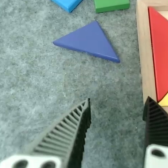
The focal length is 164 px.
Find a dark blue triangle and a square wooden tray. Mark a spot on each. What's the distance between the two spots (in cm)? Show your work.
Dark blue triangle: pixel (89, 42), depth ≈ 12.8 cm
Square wooden tray: pixel (142, 48), depth ≈ 13.2 cm
Gap across the image ≈ 4.2 cm
Depth gap = 13.2 − 12.8 = 0.4 cm
Distance = √(gap across the image² + depth gap²) = √(4.2² + 0.4²) = 4.2 cm
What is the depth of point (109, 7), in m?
0.137
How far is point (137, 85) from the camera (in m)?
0.131
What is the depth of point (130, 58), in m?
0.133
